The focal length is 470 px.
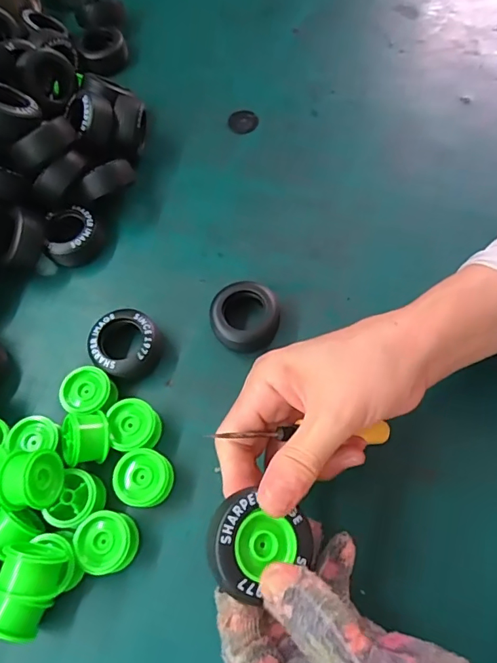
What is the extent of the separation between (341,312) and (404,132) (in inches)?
7.42

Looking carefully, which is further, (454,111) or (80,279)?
(454,111)

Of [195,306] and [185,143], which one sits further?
[185,143]

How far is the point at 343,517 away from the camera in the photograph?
29.5 cm

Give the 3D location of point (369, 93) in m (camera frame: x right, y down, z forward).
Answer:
(0.111, -0.218, 0.428)

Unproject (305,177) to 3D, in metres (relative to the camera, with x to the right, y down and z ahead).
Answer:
(0.051, -0.136, 0.411)

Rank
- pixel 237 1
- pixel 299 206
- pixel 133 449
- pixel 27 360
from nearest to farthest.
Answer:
pixel 133 449 → pixel 27 360 → pixel 299 206 → pixel 237 1

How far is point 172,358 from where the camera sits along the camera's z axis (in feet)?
1.122

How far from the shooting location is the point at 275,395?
24.4 cm

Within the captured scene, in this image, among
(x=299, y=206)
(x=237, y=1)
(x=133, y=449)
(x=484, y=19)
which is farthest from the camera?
(x=237, y=1)

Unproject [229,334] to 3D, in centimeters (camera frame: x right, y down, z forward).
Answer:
(-1.3, 0.2, 32.5)

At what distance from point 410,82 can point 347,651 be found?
0.449 meters

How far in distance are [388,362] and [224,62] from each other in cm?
38.0

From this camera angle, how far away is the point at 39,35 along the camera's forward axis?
433 millimetres

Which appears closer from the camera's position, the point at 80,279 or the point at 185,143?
the point at 80,279

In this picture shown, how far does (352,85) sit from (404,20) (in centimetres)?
10.1

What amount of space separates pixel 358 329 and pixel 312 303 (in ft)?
0.363

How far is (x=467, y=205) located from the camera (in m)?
0.387

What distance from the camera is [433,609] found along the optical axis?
27.1 centimetres

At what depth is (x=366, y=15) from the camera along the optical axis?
1.528 feet

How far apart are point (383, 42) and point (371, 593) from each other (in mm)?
469

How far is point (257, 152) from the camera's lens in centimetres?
41.8

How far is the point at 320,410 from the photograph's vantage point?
0.228m
